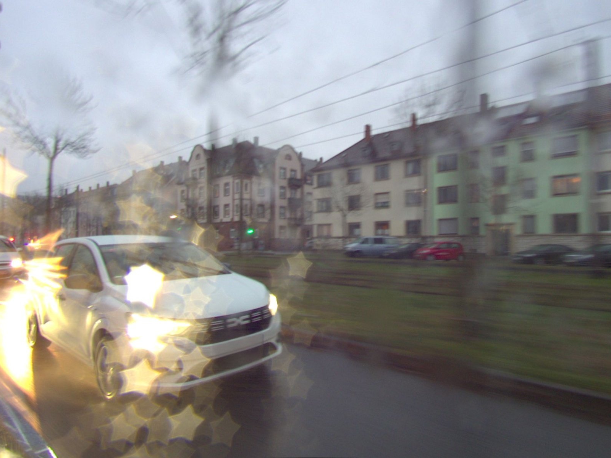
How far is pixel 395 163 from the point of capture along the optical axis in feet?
136

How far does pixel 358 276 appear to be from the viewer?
1313 centimetres

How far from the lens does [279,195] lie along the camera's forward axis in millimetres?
65253

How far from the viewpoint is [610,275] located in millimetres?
12960

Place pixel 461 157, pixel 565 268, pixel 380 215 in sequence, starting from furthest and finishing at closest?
1. pixel 380 215
2. pixel 461 157
3. pixel 565 268

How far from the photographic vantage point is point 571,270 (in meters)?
19.5

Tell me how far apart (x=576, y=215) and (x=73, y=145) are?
115 ft

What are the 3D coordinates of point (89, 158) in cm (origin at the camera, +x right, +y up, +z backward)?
(-1011, 320, -1813)

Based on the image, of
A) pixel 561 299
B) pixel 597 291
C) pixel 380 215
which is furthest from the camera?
pixel 380 215

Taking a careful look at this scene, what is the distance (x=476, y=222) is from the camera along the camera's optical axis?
117ft

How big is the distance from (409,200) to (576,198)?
14897 millimetres

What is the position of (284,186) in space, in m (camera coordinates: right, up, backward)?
(-3.57, 7.15, -66.11)

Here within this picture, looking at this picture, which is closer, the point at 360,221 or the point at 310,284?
the point at 310,284

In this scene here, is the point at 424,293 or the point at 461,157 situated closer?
the point at 424,293

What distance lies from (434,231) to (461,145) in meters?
8.54

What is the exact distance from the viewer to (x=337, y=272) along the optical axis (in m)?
15.1

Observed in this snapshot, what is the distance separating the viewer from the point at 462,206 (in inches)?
1430

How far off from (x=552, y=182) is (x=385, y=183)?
16.0 meters

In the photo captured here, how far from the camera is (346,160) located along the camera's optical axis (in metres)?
46.9

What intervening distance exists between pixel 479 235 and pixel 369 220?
1221 centimetres

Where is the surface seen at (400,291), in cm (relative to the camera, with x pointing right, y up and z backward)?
(225, -143, -891)

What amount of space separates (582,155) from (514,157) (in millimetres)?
4905

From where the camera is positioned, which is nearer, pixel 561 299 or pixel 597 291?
pixel 561 299
